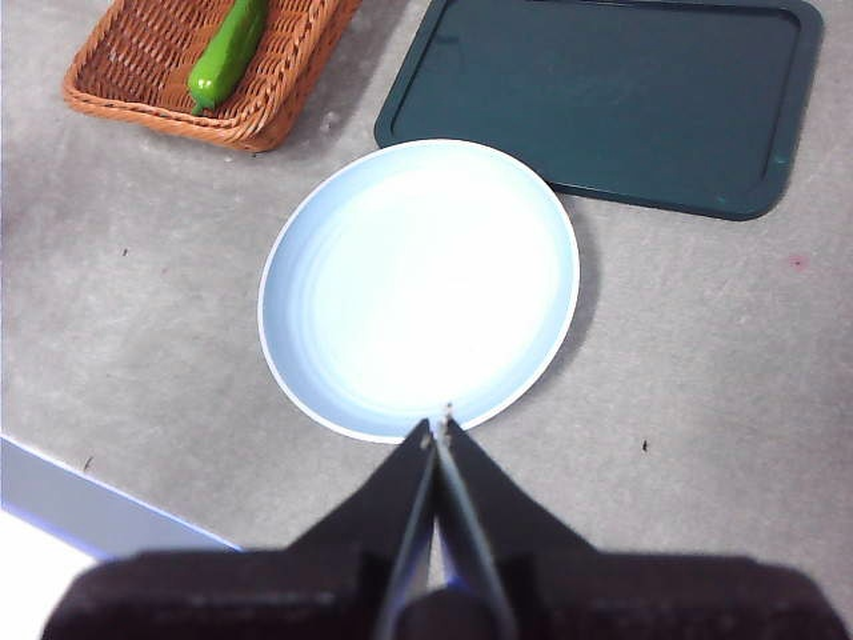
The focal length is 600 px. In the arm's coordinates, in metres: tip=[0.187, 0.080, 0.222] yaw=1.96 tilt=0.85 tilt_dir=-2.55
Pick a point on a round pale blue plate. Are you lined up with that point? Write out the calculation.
Round pale blue plate: at (420, 287)
Spot straight below the gripper: (525, 556)
Offset right in the image ≈ -0.057 m
Offset up in the image ≈ 0.159 m
Image right, in the arm's axes = (cos(yaw), sin(yaw)) = (cos(1.96), sin(1.96)) = (-0.379, 0.925)
Image up, in the arm's axes = (-sin(yaw), cos(yaw)) = (-0.925, -0.379)
Move = offset right × image right + offset up × image up = -0.057 × (-0.379, 0.925) + 0.159 × (-0.925, -0.379) = (-0.125, -0.113) m
New position = tip + move = (0.187, 0.080) + (-0.125, -0.113) = (0.062, -0.033) m
Distance to move = √((-0.125)² + (-0.113)²) = 0.169 m
Lined up (within 0.02 m)? 0.169 ≥ 0.02, so no
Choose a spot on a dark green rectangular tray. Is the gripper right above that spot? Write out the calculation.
Dark green rectangular tray: at (608, 100)
Spot straight below the gripper: (525, 556)
Offset right in the image ≈ 0.070 m
Offset up in the image ≈ 0.276 m
Image right, in the arm's axes = (cos(yaw), sin(yaw)) = (cos(1.96), sin(1.96)) = (-0.379, 0.925)
Image up, in the arm's axes = (-sin(yaw), cos(yaw)) = (-0.925, -0.379)
Move = offset right × image right + offset up × image up = 0.070 × (-0.379, 0.925) + 0.276 × (-0.925, -0.379) = (-0.282, -0.040) m
New position = tip + move = (0.187, 0.080) + (-0.282, -0.040) = (-0.095, 0.040) m
Distance to move = √((-0.282)² + (-0.040)²) = 0.285 m
Lined up (within 0.02 m)? 0.285 ≥ 0.02, so no
